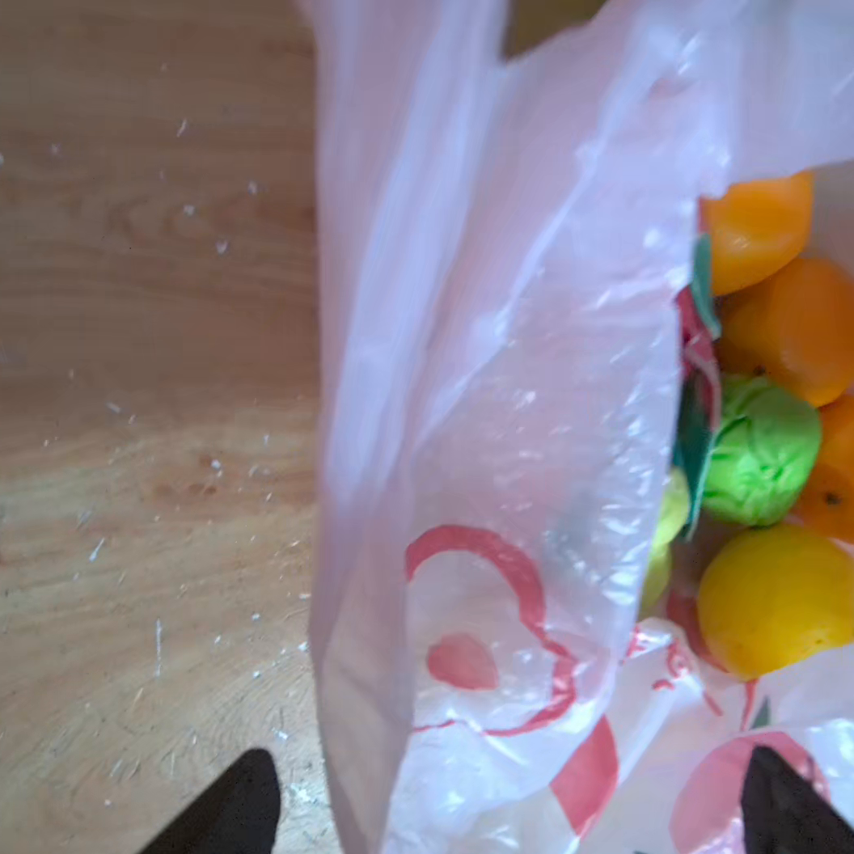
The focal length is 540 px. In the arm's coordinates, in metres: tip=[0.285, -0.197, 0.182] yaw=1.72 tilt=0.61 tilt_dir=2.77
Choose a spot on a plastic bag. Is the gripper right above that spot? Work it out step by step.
Plastic bag: at (539, 742)
Where the gripper would land: (456, 716)
Gap right in the image: about 0.022 m
Gap up in the image: about -0.010 m
Image right, in the arm's axes = (cos(yaw), sin(yaw)) = (cos(1.72), sin(1.72)) = (-0.149, 0.989)
Image up, in the arm's axes = (-sin(yaw), cos(yaw)) = (-0.989, -0.149)
Move = gap right * image right + gap up * image up = 0.022 * (-0.149, 0.989) + (-0.010) * (-0.989, -0.149) = (0.007, 0.023) m
New position = tip + move = (0.285, -0.197) + (0.007, 0.023) = (0.292, -0.174) m
Distance to move = sqrt(0.007^2 + 0.023^2) = 0.024 m
Lined up (within 0.02 m)? 0.024 >= 0.02, so no
